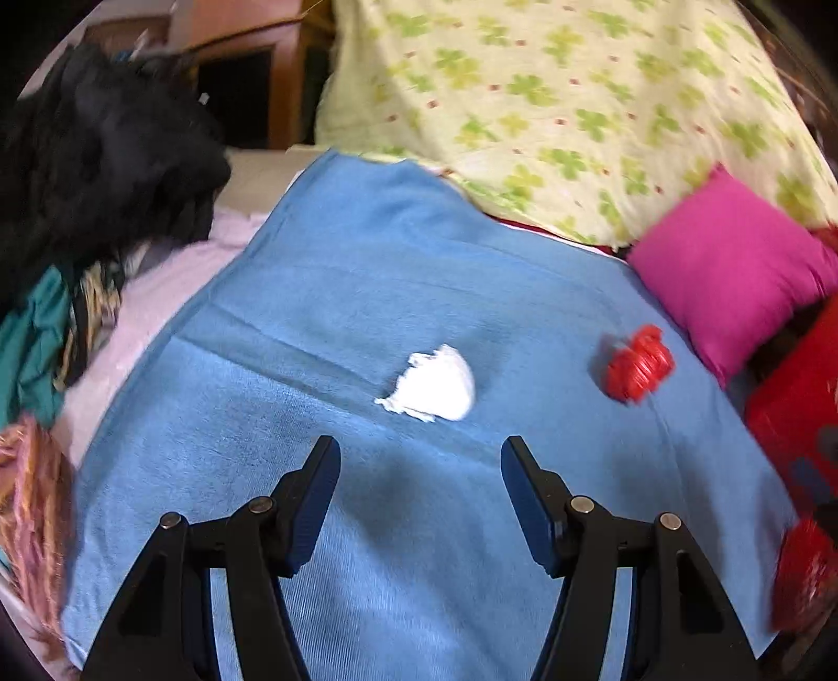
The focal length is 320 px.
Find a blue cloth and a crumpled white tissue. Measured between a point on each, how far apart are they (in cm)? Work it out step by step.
Blue cloth: pixel (366, 293), depth: about 33.7 cm
Crumpled white tissue: pixel (434, 385), depth: about 22.2 cm
Difference across the image: about 11.0 cm
Depth difference = 33.7 - 22.2 = 11.5 cm
Total distance = sqrt(difference across the image^2 + depth difference^2) = sqrt(11.0^2 + 11.5^2) = 15.9 cm
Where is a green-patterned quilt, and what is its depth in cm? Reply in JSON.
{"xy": [550, 105], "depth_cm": 59.7}
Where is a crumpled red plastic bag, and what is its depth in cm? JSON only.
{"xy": [639, 364], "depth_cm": 25.3}
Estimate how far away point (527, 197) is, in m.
0.650
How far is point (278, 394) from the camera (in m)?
0.227
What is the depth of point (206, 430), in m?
0.196
